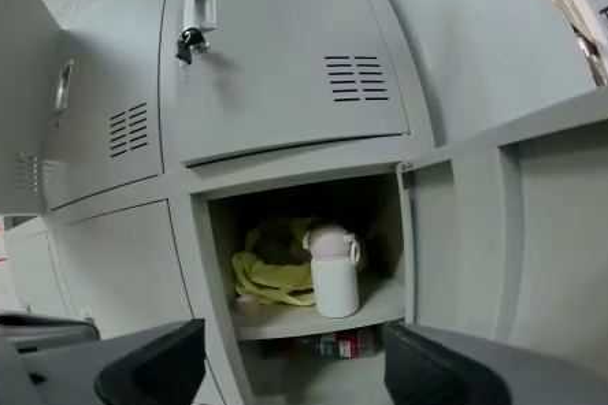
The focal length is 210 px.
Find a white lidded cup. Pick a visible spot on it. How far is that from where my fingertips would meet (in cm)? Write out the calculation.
Where the fingertips would meet: pixel (279, 319), depth ≈ 10.7 cm
White lidded cup: pixel (334, 274), depth ≈ 28.9 cm
Ahead = object depth - fingertip depth = 28.9 - 10.7 = 18.2 cm
Right of the fingertips ≈ 6.8 cm
Down from the fingertips ≈ 2.2 cm
Straight-line distance = √(ahead² + right² + down²) = √(18.2² + 6.8² + 2.2²) = 19.6 cm
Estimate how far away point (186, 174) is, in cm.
21.8
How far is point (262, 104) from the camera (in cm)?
19.8
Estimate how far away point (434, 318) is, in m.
0.19
